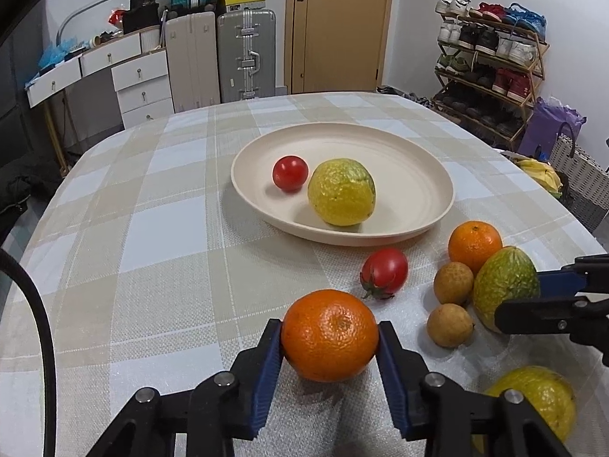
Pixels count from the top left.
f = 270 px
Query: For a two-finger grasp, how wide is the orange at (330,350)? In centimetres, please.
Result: 3.7 cm
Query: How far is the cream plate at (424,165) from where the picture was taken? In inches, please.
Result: 10.7 in
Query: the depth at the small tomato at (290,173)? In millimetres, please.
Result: 253 mm
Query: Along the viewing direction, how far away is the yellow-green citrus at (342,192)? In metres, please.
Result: 0.202 m
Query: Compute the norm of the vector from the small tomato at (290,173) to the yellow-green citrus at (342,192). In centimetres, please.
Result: 7.6 cm
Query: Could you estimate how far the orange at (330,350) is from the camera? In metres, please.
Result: 0.093 m
